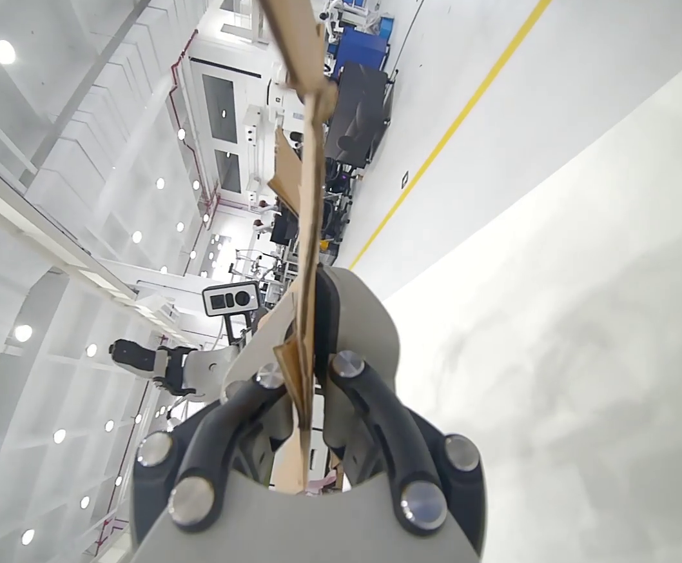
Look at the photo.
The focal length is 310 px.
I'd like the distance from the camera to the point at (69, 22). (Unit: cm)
I'd say 345.4 cm.

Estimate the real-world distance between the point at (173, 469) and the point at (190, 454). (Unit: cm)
Straight line: 0.6 cm.

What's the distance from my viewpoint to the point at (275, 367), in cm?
That's 8.6 cm.

